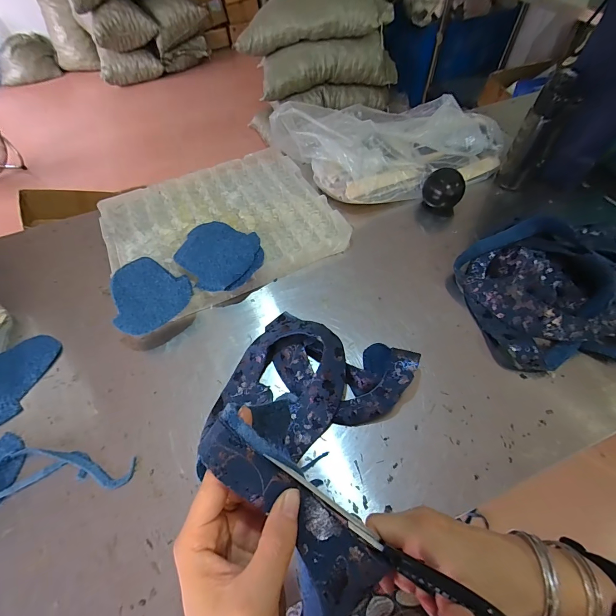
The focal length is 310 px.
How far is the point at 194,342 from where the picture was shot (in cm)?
52.8

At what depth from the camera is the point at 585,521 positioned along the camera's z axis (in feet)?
4.51

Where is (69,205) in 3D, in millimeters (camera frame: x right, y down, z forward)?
(-1348, -578, 1776)

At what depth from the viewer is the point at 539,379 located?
469 millimetres

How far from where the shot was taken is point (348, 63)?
225.9 centimetres

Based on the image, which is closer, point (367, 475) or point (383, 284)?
point (367, 475)

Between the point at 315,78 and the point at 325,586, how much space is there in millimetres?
2786

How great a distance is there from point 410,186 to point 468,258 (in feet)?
0.74

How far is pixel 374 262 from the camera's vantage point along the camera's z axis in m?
0.62

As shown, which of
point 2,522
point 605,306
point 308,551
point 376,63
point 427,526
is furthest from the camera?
point 376,63

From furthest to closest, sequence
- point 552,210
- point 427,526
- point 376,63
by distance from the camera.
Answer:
point 376,63 > point 552,210 > point 427,526

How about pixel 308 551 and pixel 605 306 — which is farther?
pixel 605 306

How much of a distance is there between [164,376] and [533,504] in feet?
5.97

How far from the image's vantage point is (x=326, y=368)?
1.473 ft

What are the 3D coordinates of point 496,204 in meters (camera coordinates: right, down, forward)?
(0.466, -0.255, 0.773)

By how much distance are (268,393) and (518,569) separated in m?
0.33

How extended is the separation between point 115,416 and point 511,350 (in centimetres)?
59.8

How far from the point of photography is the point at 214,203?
71.3cm

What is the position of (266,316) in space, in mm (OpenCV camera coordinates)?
(-72, 15, 544)

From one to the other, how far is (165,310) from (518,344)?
556 mm

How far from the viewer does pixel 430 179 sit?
66.7cm

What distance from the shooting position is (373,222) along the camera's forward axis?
0.69 meters

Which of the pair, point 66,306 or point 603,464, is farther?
point 603,464
